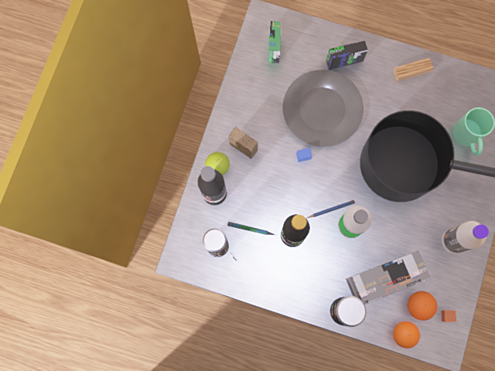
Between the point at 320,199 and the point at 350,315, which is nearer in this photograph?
the point at 350,315

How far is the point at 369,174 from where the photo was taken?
1454 millimetres

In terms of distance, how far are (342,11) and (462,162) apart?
1051mm

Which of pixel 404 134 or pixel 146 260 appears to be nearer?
pixel 404 134

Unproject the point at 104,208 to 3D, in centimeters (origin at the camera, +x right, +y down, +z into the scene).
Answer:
(-37.4, 6.0, 162.9)

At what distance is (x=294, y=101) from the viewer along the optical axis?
1.560 metres

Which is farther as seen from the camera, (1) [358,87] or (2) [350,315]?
(1) [358,87]

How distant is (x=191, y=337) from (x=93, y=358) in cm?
32.6

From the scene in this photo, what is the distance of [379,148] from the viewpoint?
153.9 cm

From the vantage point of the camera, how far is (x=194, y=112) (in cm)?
220.5

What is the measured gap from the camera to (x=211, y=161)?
1487 mm

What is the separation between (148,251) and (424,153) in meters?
1.010

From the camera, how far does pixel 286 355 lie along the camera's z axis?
2.036m

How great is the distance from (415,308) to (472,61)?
3.848 ft

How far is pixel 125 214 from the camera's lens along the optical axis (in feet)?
6.106

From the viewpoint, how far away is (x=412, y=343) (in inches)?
55.15

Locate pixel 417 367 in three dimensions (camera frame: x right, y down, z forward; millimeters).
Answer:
(553, 593, 2024)

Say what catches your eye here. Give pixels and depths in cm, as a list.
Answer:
- mug [476,124]: 154.9 cm
- plate [322,108]: 156.2 cm
